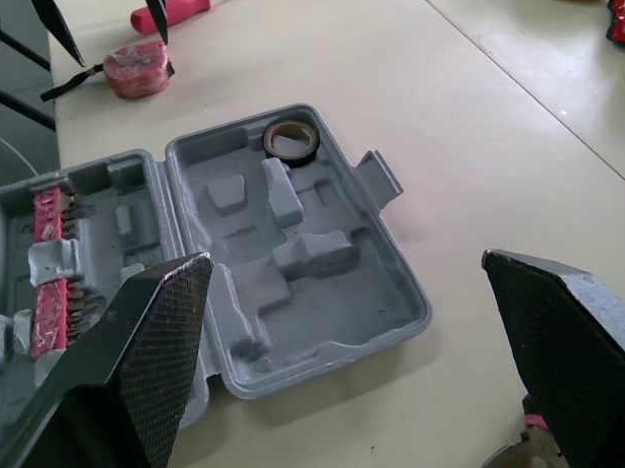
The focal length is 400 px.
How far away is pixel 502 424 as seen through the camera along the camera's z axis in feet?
0.667

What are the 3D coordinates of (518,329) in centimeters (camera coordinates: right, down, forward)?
(4.5, 2.1, 8.5)

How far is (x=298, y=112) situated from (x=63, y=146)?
0.642ft

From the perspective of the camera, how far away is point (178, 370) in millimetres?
78

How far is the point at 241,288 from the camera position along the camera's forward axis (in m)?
0.245

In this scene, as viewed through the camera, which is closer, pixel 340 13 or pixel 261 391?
pixel 261 391

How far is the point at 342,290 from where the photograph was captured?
24.7cm

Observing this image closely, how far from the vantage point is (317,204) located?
0.277m

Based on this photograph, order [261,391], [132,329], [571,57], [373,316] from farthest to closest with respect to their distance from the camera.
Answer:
[571,57] → [373,316] → [261,391] → [132,329]

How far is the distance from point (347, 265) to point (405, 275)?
0.126ft

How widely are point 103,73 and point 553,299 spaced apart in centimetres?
42.6

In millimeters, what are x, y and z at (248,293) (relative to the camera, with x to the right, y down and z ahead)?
(-39, 36, 243)

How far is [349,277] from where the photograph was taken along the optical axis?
251mm

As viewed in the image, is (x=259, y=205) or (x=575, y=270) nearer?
(x=575, y=270)

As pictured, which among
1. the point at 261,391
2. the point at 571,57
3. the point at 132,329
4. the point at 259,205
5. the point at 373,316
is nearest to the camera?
the point at 132,329

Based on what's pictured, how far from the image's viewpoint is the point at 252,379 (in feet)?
0.684

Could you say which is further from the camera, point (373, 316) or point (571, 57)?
point (571, 57)

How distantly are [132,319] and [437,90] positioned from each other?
1.147ft

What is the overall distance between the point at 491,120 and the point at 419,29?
14.2 centimetres

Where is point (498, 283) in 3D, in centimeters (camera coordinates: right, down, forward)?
(4.4, 1.2, 9.5)

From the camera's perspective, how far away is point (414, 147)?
31.2 cm

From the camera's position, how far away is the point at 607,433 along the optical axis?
0.199ft

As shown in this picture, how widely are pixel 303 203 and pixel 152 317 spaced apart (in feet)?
0.702
